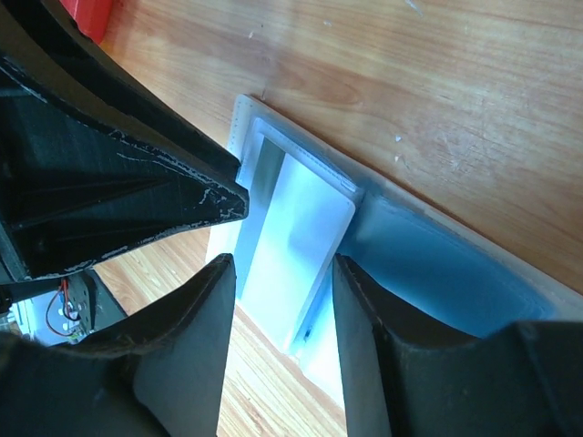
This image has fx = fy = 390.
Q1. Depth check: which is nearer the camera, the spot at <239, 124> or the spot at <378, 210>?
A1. the spot at <378, 210>

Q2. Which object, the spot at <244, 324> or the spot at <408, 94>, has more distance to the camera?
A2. the spot at <244, 324>

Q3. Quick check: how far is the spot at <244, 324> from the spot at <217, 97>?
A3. 0.128 m

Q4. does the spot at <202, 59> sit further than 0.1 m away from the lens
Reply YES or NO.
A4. YES

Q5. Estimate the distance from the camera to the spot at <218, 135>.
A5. 0.204 m

